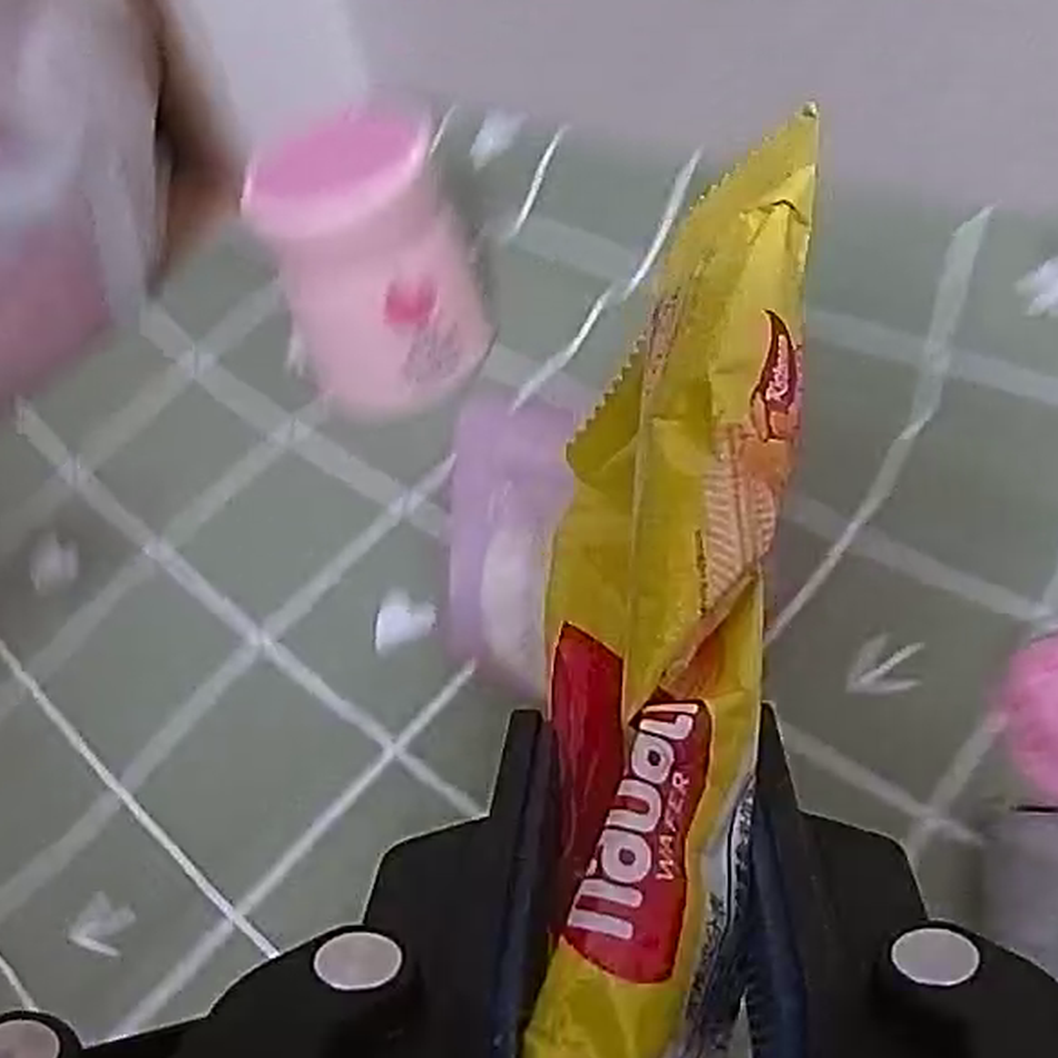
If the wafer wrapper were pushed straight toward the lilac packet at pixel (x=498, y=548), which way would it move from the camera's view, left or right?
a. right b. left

b. left

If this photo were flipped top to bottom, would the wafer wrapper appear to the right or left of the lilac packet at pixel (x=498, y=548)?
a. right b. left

a. right

